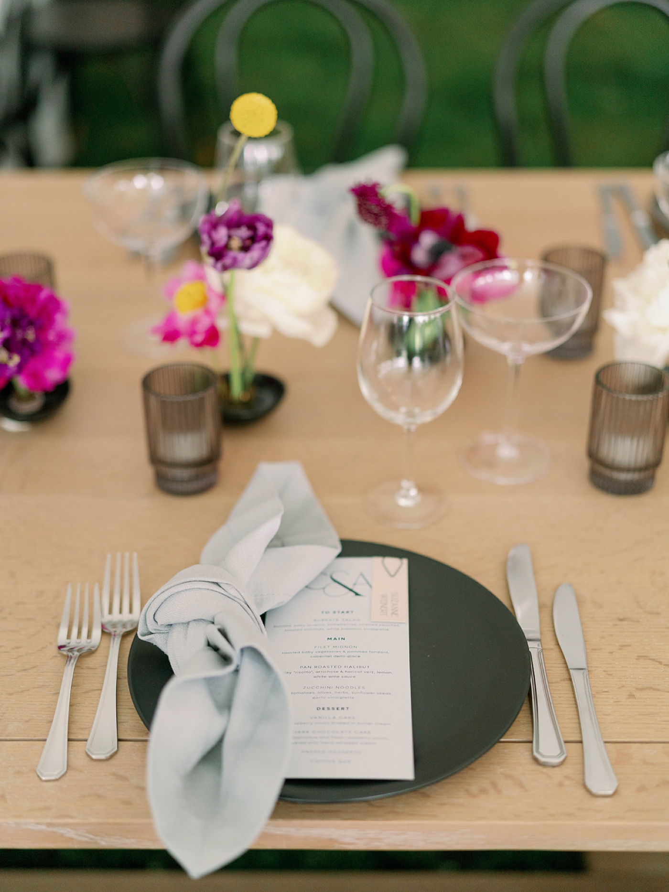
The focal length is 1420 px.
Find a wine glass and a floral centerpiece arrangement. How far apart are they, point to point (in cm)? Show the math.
Wine glass: at (409, 381), depth ≈ 113.3 cm
Floral centerpiece arrangement: at (250, 274), depth ≈ 122.5 cm
Gap in the image plane ≈ 16.4 cm
Depth gap = 122.5 − 113.3 = 9.2 cm
Total distance = √(gap in the image plane² + depth gap²) = √(16.4² + 9.2²) = 18.8 cm
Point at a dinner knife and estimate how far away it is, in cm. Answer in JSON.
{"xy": [539, 679], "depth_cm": 99.8}
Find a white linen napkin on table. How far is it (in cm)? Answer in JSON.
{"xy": [231, 669], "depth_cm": 92.7}
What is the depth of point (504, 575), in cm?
110.7
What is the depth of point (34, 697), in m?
1.000
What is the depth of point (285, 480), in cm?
116.7
